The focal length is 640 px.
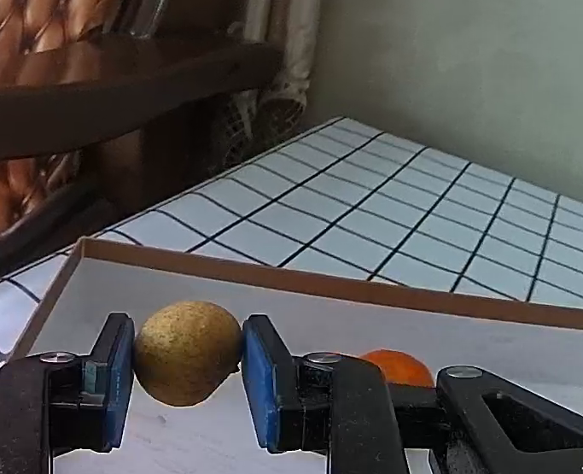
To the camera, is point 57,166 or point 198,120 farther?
point 198,120

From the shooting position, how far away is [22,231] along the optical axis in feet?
1.558

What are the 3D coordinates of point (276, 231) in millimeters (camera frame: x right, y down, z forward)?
(-10, -4, 413)

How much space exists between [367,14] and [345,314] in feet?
1.497

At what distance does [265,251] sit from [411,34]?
0.357 meters

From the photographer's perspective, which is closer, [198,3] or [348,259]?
[348,259]

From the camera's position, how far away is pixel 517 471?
7.2cm

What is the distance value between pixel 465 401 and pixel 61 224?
1.538ft

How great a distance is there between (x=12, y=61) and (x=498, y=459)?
42.8 cm

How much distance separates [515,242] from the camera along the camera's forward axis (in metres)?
0.467

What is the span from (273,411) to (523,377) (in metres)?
0.232

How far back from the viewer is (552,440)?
0.275ft

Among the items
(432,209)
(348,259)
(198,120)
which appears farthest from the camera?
(198,120)

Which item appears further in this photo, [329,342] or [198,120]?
[198,120]

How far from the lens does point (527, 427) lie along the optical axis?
0.088 metres

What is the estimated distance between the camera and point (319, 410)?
102 millimetres

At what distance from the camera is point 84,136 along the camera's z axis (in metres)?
0.409

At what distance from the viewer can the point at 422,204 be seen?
1.635 feet

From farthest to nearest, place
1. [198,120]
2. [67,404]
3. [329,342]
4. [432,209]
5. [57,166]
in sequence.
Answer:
[198,120], [57,166], [432,209], [329,342], [67,404]

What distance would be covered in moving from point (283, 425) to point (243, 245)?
0.290m

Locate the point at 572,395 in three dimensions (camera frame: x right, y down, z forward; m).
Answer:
(0.145, 0.082, 0.298)

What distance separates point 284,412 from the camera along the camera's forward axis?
0.102 m

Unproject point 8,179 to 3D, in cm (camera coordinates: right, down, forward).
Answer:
(-27.0, -5.2, 56.9)
